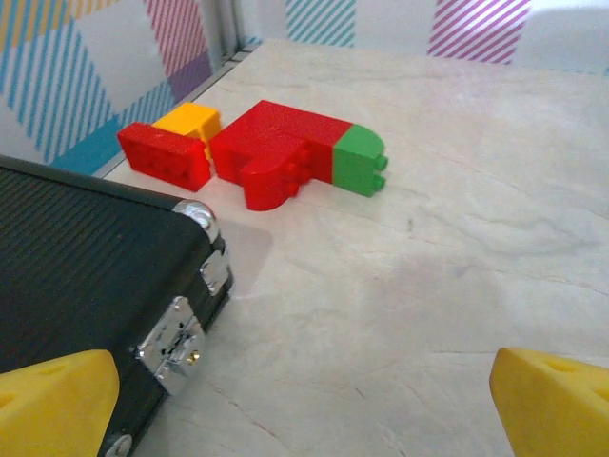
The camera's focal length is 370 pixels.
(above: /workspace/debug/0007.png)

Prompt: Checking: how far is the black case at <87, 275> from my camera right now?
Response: Around 13.0 centimetres

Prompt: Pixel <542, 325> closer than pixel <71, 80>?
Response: Yes

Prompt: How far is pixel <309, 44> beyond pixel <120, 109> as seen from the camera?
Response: Around 6.4 centimetres

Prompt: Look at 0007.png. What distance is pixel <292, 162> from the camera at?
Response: Around 23.7 centimetres

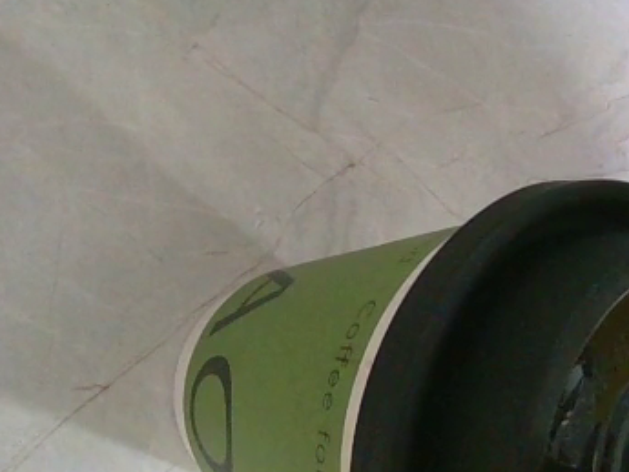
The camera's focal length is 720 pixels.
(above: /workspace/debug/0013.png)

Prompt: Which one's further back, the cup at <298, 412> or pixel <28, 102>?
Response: Pixel <28, 102>

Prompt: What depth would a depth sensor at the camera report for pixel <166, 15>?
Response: Around 19.3 centimetres

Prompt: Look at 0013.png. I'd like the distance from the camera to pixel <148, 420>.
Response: Around 18.4 centimetres

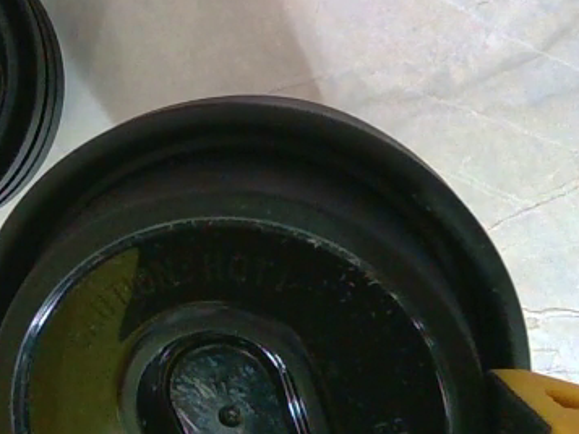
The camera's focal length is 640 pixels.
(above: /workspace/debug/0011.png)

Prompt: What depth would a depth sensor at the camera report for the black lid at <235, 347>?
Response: Around 8.9 centimetres

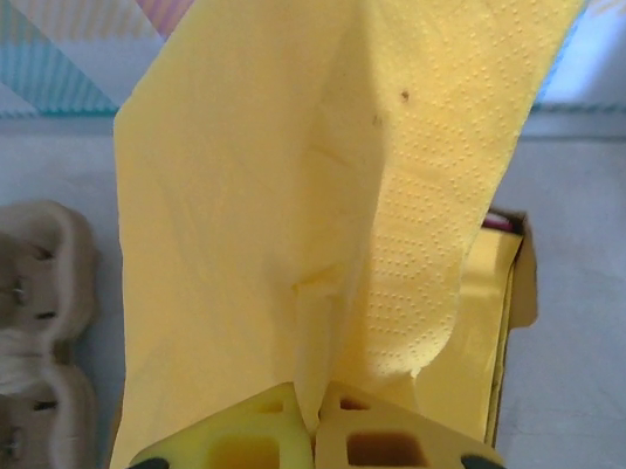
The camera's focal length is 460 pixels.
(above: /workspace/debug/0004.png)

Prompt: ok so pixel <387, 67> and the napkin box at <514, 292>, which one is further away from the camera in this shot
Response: The napkin box at <514, 292>

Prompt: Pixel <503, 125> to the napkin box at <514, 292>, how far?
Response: Around 20.4 centimetres

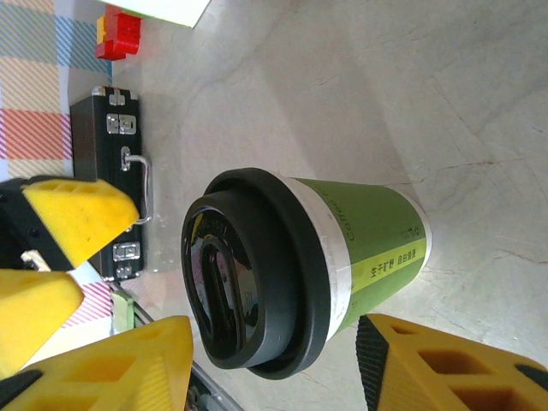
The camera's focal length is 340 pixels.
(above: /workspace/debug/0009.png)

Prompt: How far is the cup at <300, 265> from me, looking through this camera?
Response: Around 11.0 centimetres

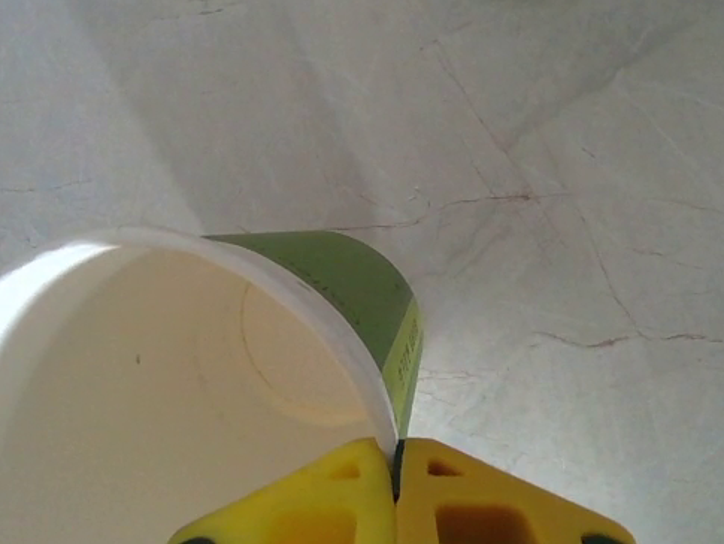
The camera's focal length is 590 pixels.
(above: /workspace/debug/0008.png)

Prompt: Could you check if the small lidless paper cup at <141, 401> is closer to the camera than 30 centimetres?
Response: Yes

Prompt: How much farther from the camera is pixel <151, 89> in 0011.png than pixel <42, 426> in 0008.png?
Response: 7.6 centimetres

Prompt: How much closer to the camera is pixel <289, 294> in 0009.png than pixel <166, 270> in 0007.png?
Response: 2.6 centimetres

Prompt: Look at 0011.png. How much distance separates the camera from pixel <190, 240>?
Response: Around 8.3 centimetres

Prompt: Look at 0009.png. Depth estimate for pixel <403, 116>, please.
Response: Around 20.3 centimetres

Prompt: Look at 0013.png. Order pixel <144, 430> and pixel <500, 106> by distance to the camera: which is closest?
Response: Pixel <144, 430>

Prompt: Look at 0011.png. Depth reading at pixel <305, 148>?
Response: Around 9.2 centimetres

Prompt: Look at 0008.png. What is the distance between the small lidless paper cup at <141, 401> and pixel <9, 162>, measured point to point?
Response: Around 14.5 centimetres

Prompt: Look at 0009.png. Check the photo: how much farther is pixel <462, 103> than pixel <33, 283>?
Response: Around 5.2 centimetres

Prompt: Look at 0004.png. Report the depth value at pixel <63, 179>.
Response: Around 39.2 centimetres

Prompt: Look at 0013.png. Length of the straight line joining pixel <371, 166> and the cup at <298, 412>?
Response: Around 11.8 centimetres

